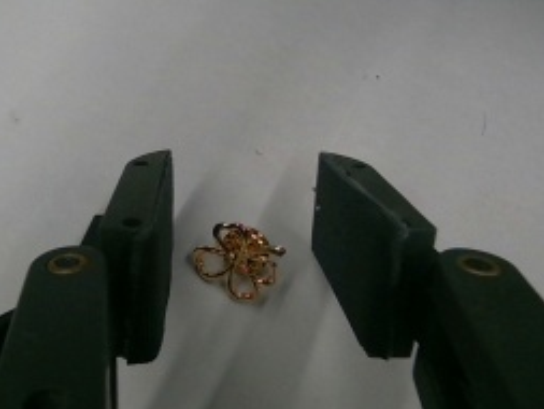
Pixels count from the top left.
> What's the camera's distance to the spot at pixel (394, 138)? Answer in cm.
~13.3 centimetres
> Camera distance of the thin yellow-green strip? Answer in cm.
not in frame
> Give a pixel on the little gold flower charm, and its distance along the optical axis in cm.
(237, 259), 10.7 centimetres
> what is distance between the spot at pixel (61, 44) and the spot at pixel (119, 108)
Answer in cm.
~2.9 centimetres
